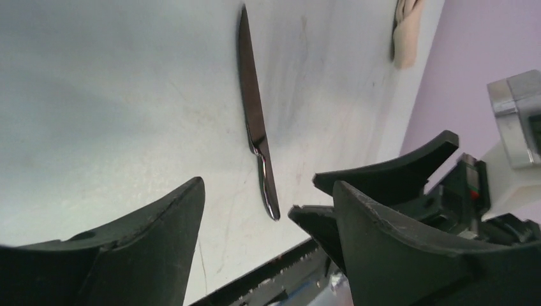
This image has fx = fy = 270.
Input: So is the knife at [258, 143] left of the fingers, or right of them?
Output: left
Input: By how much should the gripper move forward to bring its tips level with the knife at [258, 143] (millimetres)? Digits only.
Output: 85
